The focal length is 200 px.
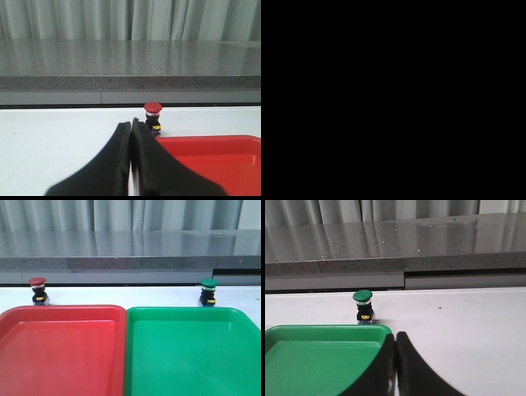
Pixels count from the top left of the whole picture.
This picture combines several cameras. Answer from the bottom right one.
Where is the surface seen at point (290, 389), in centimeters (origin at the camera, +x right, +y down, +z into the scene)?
(-15.4, 14.3, 30.0)

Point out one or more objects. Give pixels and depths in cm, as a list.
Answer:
- green button [364,306]: 38.6 cm

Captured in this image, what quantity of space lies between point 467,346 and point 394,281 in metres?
0.271

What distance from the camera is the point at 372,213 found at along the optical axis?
104.8cm

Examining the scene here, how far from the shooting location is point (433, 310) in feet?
1.510

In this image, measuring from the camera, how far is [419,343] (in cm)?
37.0

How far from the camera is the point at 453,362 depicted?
32.5 centimetres

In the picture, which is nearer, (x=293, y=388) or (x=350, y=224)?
(x=293, y=388)

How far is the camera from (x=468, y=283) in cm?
53.8

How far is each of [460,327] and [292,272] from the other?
450mm

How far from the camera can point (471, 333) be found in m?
0.383

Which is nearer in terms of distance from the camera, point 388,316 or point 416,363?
point 416,363

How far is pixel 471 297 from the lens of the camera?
49.8 centimetres

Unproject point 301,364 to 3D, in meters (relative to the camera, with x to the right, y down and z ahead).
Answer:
(-0.157, 0.120, 0.344)

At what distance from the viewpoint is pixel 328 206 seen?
1027mm

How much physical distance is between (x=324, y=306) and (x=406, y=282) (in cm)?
22.5

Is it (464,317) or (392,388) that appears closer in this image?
(392,388)

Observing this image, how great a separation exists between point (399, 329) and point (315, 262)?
29.1 centimetres
